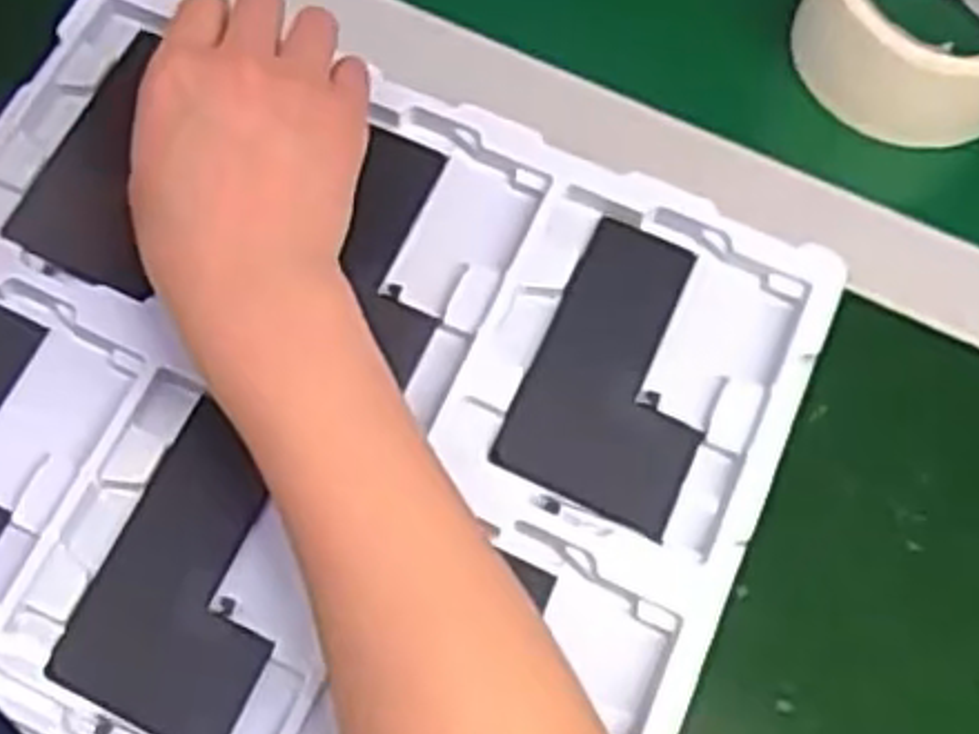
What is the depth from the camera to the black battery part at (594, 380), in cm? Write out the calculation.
Edge pixels: (688, 251), (571, 503)
True size parallel to the image plane ≈ 10.0 cm
Apparent size = √((688 − 571)² + (503 − 251)²) = 278 px
Focal length ≈ 1320 px
Distance from the camera = focal length × true size ÷ apparent size = 1320 × 10.0 ÷ 278 = 47.5 cm
